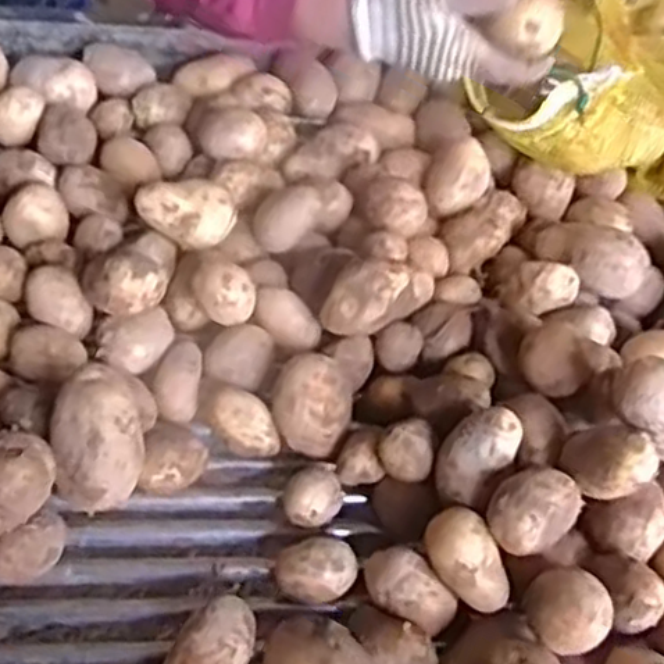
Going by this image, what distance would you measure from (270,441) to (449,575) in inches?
7.29

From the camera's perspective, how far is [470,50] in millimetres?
705

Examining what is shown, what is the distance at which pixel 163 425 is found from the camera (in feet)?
2.322

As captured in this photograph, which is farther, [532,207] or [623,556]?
[532,207]

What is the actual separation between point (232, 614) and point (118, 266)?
0.921ft

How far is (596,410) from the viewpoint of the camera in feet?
2.245

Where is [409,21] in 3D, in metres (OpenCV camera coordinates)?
(0.057, -0.232, 0.700)

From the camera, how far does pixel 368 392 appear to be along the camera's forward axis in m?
0.745

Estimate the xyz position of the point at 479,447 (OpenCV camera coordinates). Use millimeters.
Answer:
(106, 84, 641)

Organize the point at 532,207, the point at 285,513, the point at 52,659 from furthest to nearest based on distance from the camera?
the point at 532,207
the point at 285,513
the point at 52,659

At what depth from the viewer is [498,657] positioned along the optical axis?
579 mm

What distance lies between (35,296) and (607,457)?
46.8cm

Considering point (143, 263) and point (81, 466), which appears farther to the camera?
point (143, 263)

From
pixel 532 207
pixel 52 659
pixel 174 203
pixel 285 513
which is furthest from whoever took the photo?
pixel 532 207

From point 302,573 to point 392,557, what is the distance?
6.7cm

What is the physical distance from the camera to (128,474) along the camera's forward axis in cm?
65.1

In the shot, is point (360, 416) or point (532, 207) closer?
point (360, 416)

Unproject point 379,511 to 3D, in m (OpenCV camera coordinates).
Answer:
(0.038, 0.144, 0.700)

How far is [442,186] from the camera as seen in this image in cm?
85.8

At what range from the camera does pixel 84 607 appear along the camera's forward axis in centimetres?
64.6

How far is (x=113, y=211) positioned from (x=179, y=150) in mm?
96

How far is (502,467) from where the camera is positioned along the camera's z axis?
64.3 cm

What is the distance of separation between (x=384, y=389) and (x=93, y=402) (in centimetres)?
24.2
